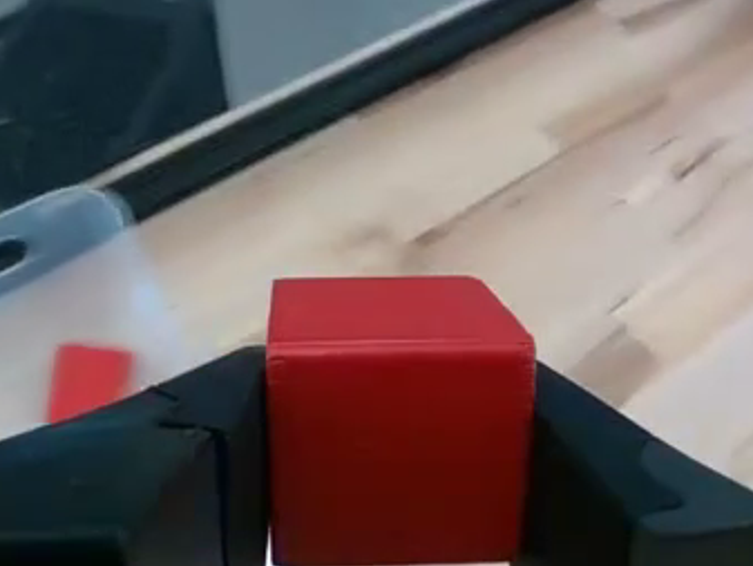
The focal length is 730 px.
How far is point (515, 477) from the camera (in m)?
0.084
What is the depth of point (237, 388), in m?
0.084
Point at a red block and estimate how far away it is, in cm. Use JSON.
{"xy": [396, 421], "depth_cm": 8.3}
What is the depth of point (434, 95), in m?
0.475
